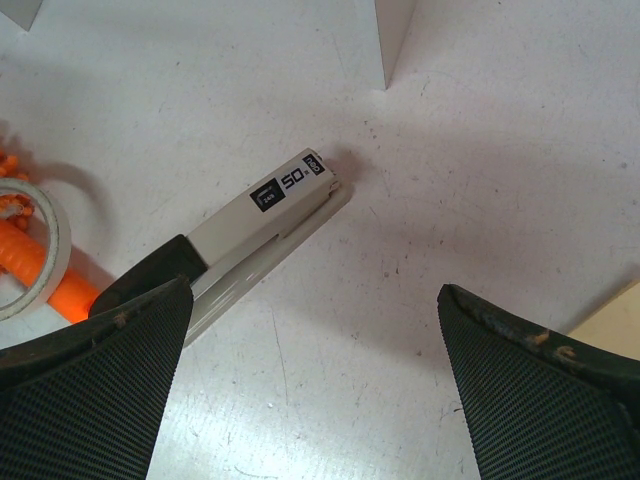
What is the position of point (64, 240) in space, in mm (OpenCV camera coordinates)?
(-156, -2, 240)

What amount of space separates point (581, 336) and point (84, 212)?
31.6 centimetres

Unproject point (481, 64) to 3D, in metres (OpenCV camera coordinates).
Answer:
(0.096, -0.107, 0.233)

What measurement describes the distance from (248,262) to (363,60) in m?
0.148

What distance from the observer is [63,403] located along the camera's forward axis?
0.076m

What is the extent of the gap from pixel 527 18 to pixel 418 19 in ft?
0.207

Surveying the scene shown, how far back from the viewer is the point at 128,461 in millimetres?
103

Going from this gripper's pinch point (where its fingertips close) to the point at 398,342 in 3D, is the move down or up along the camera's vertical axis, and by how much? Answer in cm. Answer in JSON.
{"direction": "down", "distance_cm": 3.5}

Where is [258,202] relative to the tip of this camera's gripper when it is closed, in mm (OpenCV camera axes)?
(-29, -39, 54)

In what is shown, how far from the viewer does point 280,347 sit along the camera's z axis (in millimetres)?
228

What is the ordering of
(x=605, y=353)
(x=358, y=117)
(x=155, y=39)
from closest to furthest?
(x=605, y=353) < (x=358, y=117) < (x=155, y=39)

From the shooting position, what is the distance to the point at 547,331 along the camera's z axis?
97mm

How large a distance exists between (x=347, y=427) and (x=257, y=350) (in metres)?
0.066

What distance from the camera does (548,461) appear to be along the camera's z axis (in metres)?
0.079

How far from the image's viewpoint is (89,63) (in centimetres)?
31.3

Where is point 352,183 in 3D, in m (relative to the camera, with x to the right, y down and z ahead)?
(0.020, -0.036, 0.238)

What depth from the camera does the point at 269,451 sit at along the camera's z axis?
8.54 inches

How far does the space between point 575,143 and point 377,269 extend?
0.126 m

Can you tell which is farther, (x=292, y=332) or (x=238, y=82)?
(x=238, y=82)

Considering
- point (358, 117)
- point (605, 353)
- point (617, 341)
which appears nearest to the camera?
point (605, 353)

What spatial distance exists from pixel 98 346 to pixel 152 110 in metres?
0.244

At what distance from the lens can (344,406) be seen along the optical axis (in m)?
0.212

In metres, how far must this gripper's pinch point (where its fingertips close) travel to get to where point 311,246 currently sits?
0.088

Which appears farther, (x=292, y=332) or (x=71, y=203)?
(x=71, y=203)

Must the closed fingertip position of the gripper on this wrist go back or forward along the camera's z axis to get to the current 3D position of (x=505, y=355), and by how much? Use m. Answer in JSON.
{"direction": "back", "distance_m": 0.053}

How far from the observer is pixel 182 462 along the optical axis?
22.8cm
